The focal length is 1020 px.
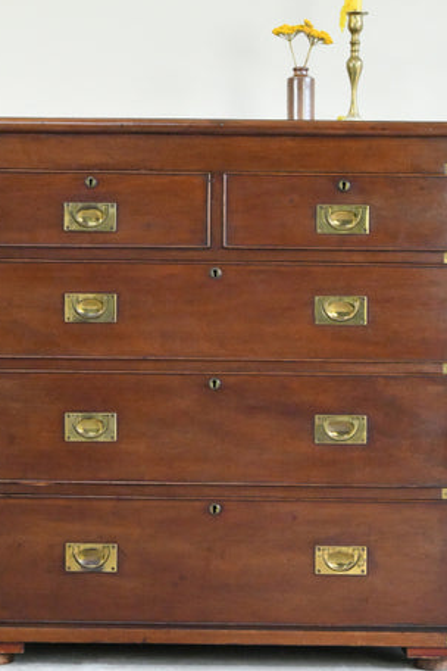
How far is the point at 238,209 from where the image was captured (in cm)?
250

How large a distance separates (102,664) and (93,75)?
5.61 feet

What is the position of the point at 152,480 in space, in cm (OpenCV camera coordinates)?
(-18, 36, 253)

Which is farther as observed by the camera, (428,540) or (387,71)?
(387,71)

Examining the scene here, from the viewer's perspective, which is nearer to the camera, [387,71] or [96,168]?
[96,168]

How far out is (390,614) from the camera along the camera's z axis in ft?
8.30

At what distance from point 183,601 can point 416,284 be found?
0.97 meters

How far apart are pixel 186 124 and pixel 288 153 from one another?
26cm

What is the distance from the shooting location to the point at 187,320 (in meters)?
2.51

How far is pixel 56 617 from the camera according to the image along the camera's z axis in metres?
2.52

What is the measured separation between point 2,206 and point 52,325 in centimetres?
32

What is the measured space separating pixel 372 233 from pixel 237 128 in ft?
1.37

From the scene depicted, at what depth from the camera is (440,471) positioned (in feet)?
8.33

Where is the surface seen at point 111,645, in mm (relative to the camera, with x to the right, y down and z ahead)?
(-302, 831, 2742)

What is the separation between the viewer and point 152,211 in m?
2.50

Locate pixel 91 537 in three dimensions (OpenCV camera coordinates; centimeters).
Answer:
(-33, 50, 252)

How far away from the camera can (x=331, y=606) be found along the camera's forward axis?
253 centimetres

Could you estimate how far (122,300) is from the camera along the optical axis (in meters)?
2.51

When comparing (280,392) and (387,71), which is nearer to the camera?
(280,392)

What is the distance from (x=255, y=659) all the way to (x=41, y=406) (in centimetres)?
85

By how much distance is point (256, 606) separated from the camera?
253 cm
